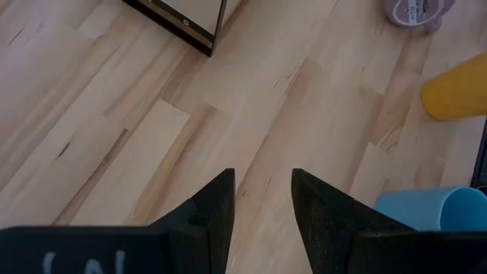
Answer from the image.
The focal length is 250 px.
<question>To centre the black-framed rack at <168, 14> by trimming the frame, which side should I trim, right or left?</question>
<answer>right</answer>
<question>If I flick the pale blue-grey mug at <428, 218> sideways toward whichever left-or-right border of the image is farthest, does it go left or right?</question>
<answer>left</answer>
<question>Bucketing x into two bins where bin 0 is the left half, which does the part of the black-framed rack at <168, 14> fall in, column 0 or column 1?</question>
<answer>column 0</answer>
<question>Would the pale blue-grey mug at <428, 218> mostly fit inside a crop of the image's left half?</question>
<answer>no</answer>
